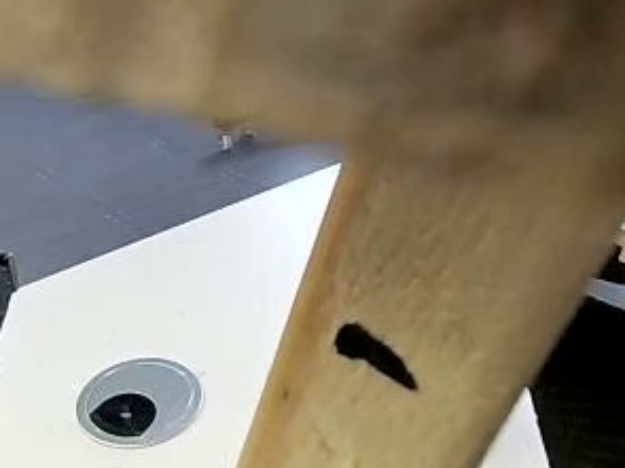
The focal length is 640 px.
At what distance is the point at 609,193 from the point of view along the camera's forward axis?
58 mm

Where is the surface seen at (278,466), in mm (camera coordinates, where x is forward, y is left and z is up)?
(80, 4, -29)

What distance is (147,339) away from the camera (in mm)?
353

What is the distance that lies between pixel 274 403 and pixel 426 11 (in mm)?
49

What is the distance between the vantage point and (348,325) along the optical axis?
7.0 centimetres

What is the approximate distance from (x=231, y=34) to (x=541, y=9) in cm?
2.6

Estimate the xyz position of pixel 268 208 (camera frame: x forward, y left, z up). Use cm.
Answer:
(49.8, 3.5, 2.0)

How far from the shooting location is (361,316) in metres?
0.07

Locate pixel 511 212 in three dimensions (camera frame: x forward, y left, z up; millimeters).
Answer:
(62, -19, 2)

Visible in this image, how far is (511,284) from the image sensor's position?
2.55 inches

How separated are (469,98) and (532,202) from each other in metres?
0.01

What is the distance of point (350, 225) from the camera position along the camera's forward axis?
6.7cm

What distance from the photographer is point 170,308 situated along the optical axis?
0.38m

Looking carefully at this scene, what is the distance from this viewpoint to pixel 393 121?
0.190 ft

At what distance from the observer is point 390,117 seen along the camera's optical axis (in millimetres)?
58
